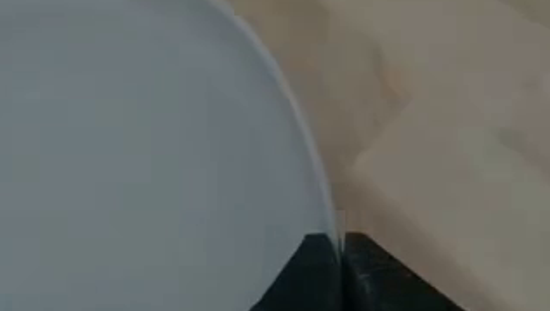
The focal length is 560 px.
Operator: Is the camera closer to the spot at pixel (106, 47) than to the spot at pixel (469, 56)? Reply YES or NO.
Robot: YES
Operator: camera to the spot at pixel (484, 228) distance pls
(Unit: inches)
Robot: 7.1 in
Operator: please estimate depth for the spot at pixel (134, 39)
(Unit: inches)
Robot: 5.7 in
